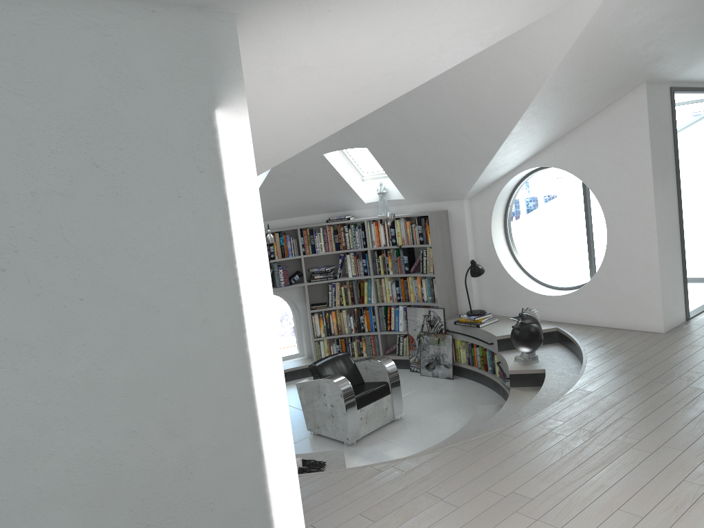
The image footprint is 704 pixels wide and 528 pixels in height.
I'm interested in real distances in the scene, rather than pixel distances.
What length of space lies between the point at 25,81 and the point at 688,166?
97.5ft

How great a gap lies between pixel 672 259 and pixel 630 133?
135 cm

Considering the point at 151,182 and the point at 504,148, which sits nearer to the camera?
the point at 151,182

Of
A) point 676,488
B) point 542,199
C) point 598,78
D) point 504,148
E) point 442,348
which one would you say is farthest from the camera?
point 542,199

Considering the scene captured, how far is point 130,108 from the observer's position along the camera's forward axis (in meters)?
2.32

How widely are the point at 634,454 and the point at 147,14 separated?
3.57 meters

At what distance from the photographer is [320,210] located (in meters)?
8.39

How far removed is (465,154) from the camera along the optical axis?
6.38m

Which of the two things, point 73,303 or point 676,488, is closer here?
point 73,303

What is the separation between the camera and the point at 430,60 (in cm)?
370

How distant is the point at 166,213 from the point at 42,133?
0.52 metres

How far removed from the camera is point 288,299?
8639mm

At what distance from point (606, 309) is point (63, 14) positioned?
19.3 ft

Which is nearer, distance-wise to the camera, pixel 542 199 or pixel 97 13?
pixel 97 13

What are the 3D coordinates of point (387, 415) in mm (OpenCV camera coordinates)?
(366, 1757, 6304)

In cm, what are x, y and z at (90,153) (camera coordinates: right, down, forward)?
(-95, -34, 222)

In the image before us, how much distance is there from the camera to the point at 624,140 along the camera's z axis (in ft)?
19.8

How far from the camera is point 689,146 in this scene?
1059 inches

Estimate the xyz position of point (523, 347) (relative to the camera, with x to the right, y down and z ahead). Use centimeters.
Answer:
(171, 101, 607)

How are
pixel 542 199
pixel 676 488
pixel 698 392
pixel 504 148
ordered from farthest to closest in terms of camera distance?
pixel 542 199 → pixel 504 148 → pixel 698 392 → pixel 676 488

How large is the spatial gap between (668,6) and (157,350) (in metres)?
4.14

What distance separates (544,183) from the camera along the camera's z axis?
36269mm

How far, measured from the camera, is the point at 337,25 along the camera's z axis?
9.79ft
